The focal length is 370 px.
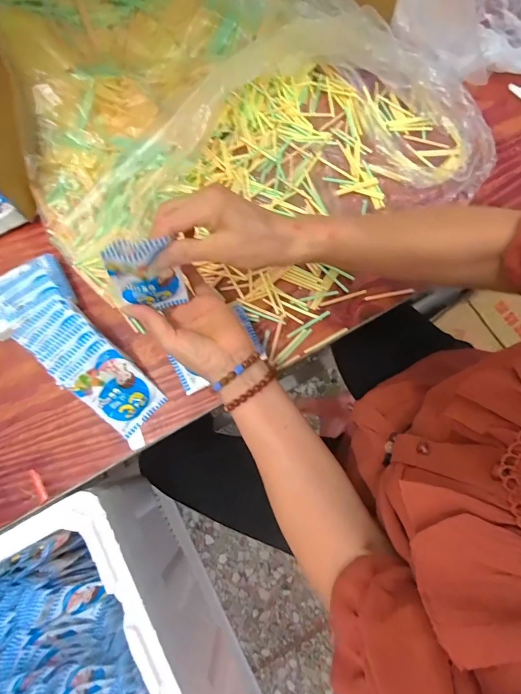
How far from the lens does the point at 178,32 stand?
1.559 ft

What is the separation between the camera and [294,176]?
504 mm

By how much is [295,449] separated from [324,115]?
1.564ft

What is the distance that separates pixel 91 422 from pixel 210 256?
26.9cm

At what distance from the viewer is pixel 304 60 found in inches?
20.46

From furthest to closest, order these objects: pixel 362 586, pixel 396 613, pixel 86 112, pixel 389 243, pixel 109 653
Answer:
pixel 109 653 → pixel 86 112 → pixel 389 243 → pixel 362 586 → pixel 396 613

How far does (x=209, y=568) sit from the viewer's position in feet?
3.18

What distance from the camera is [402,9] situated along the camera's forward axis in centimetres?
47.3

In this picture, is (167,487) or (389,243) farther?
(167,487)

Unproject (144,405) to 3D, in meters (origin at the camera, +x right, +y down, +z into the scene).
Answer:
(-0.139, 0.068, 0.433)

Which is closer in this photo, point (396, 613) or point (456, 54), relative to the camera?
point (396, 613)

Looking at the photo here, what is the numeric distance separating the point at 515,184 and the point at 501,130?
89mm

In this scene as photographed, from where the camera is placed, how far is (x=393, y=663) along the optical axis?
218 millimetres

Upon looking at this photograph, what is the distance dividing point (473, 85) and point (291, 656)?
1235mm

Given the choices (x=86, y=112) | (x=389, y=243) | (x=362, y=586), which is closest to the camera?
(x=362, y=586)

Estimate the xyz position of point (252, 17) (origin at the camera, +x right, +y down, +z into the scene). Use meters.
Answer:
(-0.012, -0.432, 0.470)

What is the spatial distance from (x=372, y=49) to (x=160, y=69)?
278 millimetres

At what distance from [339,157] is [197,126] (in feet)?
0.66

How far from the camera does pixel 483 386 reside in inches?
9.83

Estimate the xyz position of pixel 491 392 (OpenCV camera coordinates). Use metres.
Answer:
(0.150, 0.029, 0.243)

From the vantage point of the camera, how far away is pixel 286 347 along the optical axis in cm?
45.5

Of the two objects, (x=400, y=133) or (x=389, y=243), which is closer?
(x=389, y=243)

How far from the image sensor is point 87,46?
0.43m
